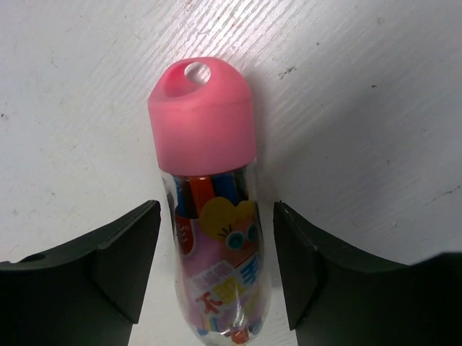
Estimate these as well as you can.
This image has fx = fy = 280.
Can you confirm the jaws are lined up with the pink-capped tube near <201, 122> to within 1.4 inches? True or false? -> False.
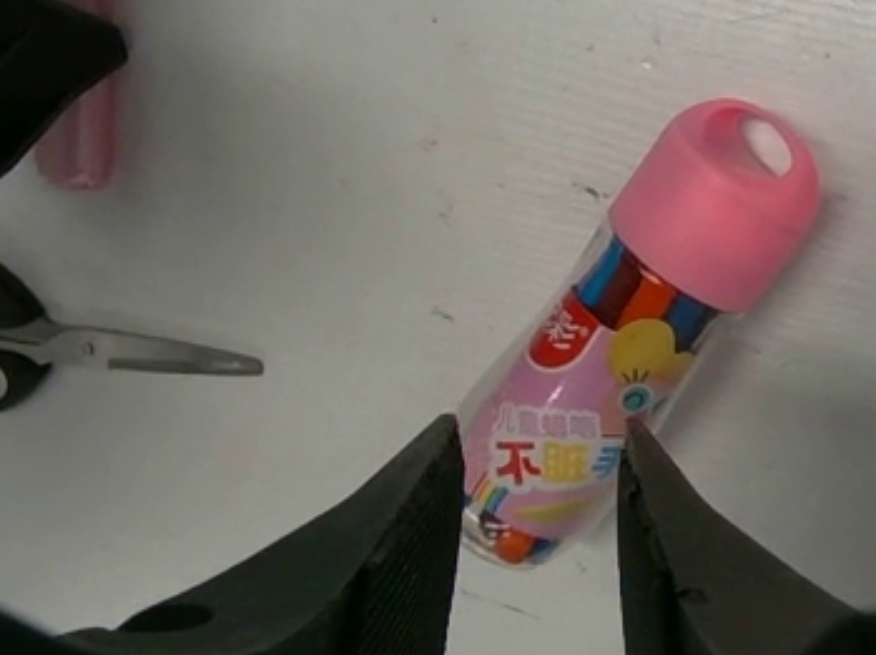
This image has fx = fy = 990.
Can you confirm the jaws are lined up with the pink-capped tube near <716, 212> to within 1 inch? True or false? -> False.
